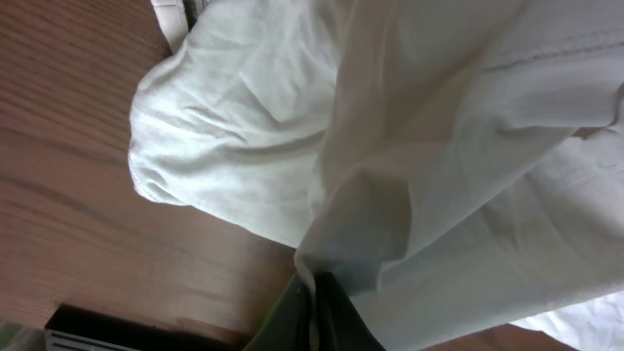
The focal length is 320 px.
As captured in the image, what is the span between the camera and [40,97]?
165 millimetres

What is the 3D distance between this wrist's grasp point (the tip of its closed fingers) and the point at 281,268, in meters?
0.153

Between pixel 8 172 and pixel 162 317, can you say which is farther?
pixel 162 317

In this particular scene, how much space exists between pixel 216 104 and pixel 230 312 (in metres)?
0.214

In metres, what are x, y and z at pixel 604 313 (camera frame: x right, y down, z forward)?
(0.233, 0.110, 0.253)

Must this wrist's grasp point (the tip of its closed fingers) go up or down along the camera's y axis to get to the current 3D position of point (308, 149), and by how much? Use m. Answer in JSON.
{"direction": "up", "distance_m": 0.046}

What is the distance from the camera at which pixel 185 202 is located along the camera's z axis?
17.2 cm

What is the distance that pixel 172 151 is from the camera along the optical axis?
149mm

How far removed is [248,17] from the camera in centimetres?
11.4

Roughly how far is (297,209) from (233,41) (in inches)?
3.57

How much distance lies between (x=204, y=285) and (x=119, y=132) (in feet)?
0.467

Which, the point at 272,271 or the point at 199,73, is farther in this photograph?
the point at 272,271

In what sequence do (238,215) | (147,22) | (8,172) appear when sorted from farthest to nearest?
1. (8,172)
2. (238,215)
3. (147,22)

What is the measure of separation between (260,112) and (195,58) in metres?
0.034

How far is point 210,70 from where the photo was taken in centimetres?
12.4

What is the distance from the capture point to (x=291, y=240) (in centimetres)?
19.2

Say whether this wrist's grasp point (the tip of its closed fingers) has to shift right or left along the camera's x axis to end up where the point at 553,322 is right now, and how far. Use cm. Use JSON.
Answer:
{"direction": "right", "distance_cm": 19.5}

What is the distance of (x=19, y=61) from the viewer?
154 mm

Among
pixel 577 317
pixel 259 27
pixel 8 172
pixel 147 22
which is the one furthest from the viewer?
pixel 577 317

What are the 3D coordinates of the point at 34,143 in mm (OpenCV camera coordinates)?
(-163, -19, 183)

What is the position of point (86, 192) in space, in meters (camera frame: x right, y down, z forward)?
(-0.148, 0.011, 0.204)

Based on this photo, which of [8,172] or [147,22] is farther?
[8,172]

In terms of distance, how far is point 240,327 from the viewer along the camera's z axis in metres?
0.297

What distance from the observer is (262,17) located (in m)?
0.115

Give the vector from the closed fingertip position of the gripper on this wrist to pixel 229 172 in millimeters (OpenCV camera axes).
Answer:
(-41, -36, 61)

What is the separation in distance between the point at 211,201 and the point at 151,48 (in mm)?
79

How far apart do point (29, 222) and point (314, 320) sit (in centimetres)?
24.9
